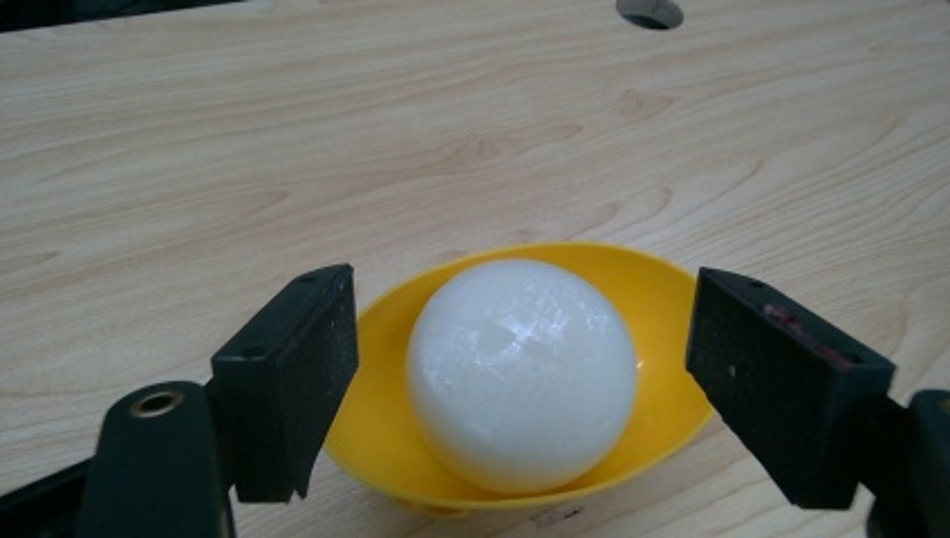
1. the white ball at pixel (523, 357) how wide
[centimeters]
6.2 centimeters.
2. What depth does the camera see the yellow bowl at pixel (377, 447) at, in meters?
0.141 meters.
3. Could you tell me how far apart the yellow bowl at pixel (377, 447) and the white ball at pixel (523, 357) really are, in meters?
0.051 meters.
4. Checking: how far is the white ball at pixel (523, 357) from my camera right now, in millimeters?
130 millimeters.
